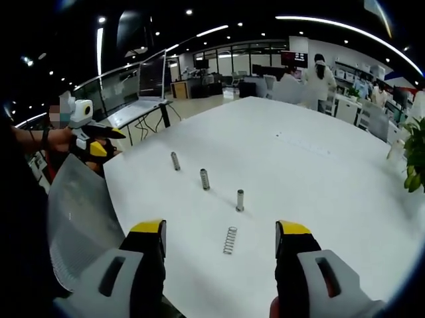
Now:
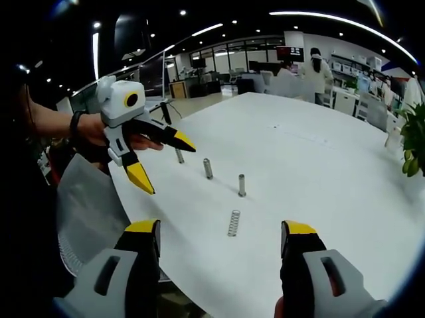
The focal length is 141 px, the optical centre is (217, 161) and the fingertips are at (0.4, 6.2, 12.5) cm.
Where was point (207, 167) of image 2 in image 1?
[204, 178]
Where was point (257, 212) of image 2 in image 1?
[255, 230]
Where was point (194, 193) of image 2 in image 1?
[191, 204]
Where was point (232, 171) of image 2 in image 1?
[230, 182]
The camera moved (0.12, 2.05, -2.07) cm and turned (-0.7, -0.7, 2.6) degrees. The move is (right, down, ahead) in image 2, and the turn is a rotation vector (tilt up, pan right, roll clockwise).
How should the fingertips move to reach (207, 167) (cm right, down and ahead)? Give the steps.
Same point in image 1: (204, 178)
Lens distortion: small
With the camera's turn undone = (204, 178) rotated by (0.7, 0.7, -2.6) degrees = (206, 177)
Disparity in y = 177 - 167 = 10 px
Pixels from centre = 177 - 161 = 16 px
Depth = (focal length * move down - pixels from centre * move ahead) / disparity = (141 * 2.05 - 16 * (-2.07)) / 10 = (289.05 - (-33.12)) / 10 = 322.17 / 10 = 32.2 cm
Right of the camera ≈ -2.4 cm
Down from the camera ≈ 1.2 cm
From the fingertips = (right, down, depth) - fingertips = (-2.4, 1.2, 32.2) - (0.4, 6.2, 12.5) = (-2.8, -5.0, 19.7) cm
Between the fingers? no
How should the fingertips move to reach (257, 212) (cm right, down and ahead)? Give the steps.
Same point in image 1: (255, 230)
Lens distortion: too large to triangulate
Depth by eye ≈ 25.9 cm
Right of the camera ≈ 7.9 cm
Down from the camera ≈ 10.2 cm
From the fingertips = (right, down, depth) - fingertips = (7.9, 10.2, 25.9) - (0.4, 6.2, 12.5) = (7.5, 4.0, 13.4) cm
Between the fingers? no
